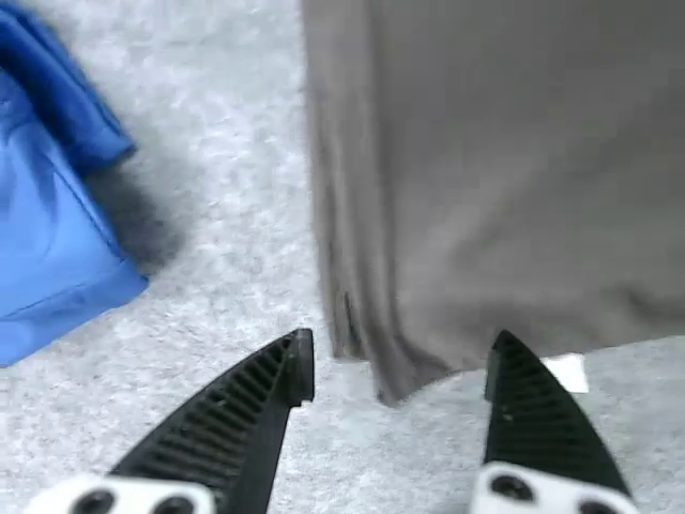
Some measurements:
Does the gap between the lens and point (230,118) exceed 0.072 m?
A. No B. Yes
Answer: B.
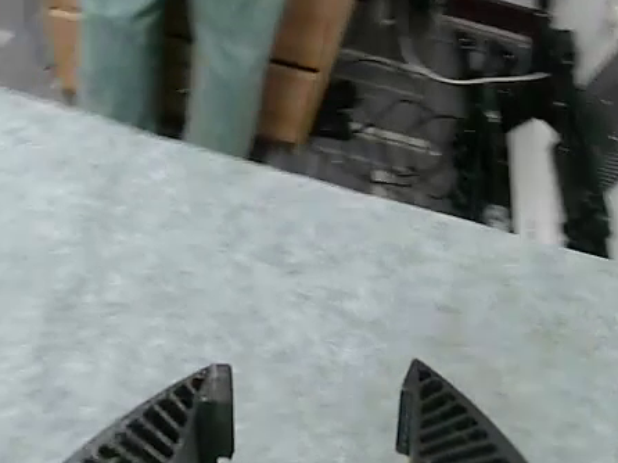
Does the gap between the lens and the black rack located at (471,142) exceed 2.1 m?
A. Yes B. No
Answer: B.
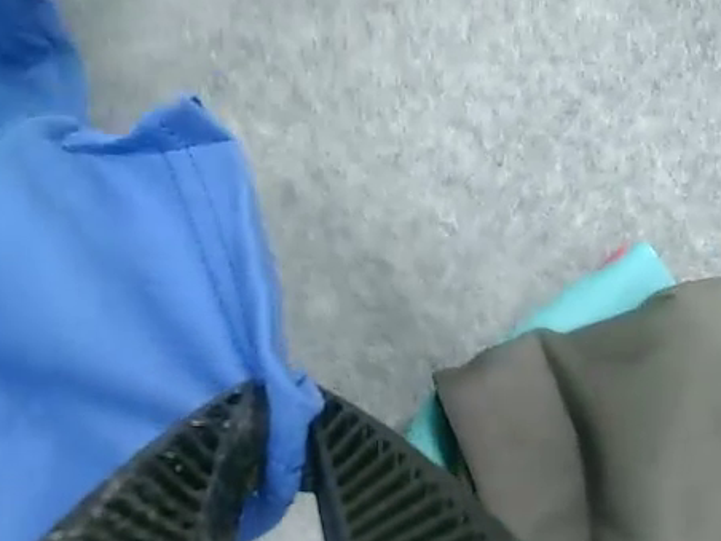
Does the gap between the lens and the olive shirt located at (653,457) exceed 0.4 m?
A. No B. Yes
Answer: A.
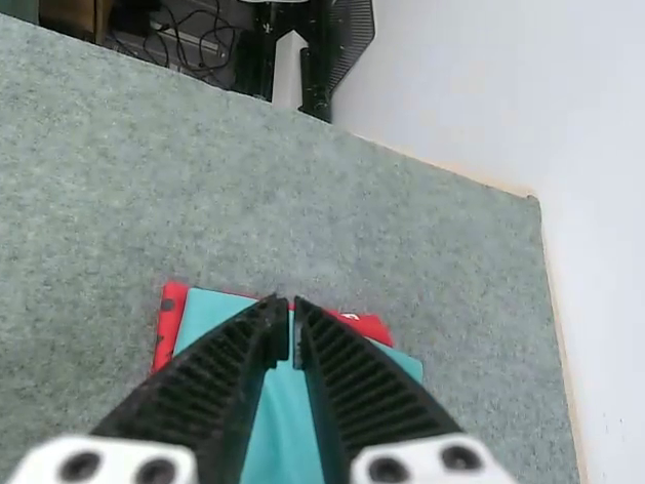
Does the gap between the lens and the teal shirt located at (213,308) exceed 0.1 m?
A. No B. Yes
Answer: B.
